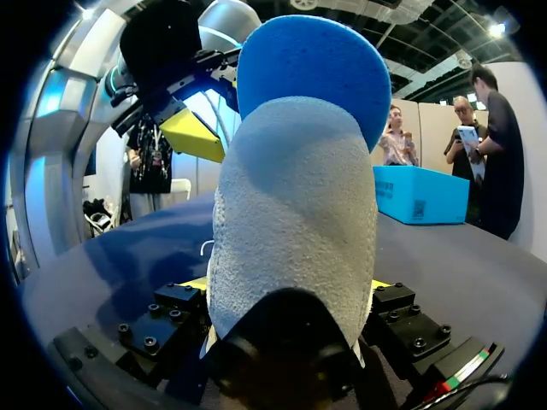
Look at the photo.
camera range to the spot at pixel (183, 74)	0.098 meters
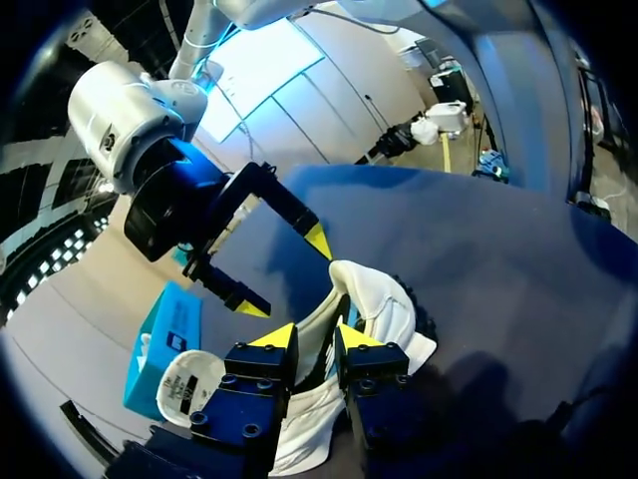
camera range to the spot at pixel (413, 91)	1.934 meters
